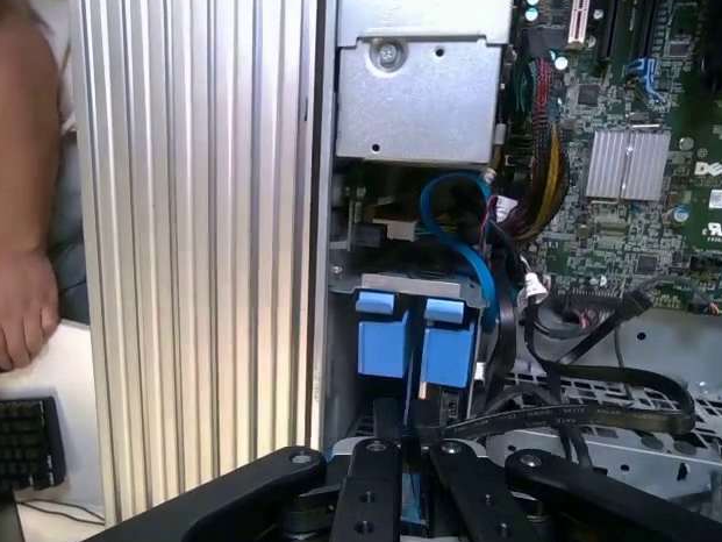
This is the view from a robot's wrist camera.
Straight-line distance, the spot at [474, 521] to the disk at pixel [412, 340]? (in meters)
Roughly 0.136 meters in a straight line.

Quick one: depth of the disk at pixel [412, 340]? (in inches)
It's roughly 8.6 inches from the lens.

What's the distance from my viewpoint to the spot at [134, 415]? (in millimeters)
453 millimeters or so.

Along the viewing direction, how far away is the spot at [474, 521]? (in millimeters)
About 83 millimeters from the camera.

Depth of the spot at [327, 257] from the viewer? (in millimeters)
Around 201 millimeters.

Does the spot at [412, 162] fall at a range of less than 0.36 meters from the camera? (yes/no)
yes

